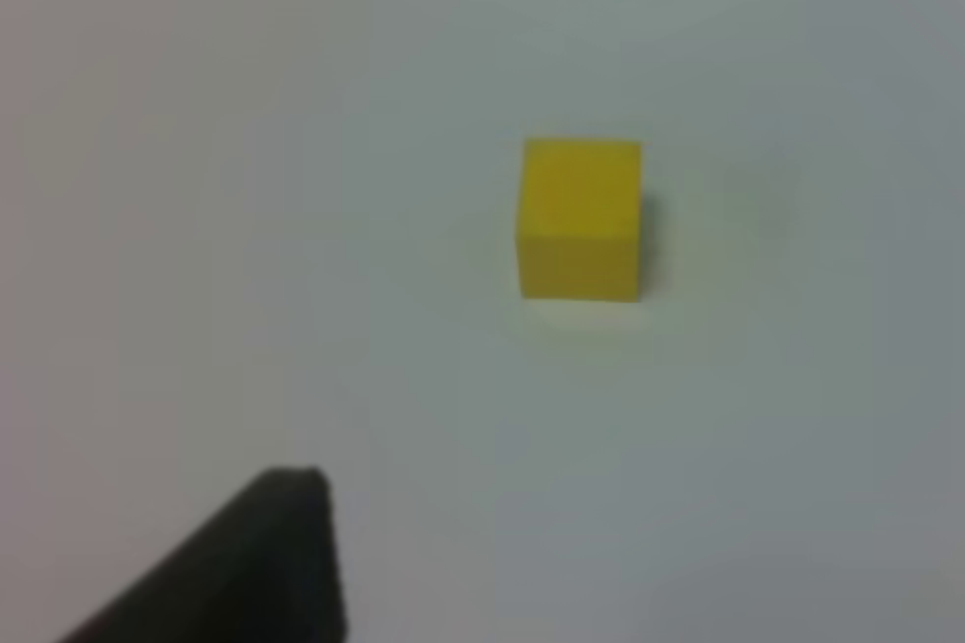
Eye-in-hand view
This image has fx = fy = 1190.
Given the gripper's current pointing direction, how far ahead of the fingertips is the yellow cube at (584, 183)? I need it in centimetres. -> 26.5 centimetres
